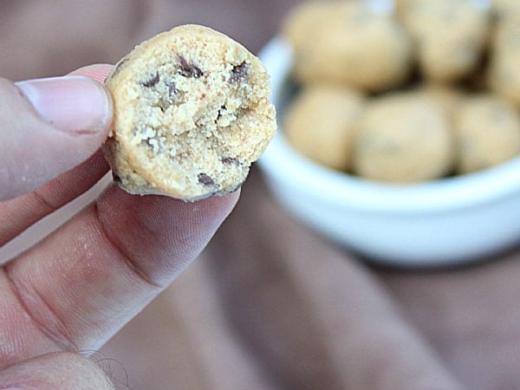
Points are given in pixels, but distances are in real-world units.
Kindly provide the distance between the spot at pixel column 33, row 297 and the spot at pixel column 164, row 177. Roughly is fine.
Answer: 3 inches
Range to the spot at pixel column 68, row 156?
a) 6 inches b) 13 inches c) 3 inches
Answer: a
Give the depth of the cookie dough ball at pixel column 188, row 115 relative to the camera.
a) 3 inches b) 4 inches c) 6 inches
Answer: c
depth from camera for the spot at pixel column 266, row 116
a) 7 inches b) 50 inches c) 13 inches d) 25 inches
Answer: a
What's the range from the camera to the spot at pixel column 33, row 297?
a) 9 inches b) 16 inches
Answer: a
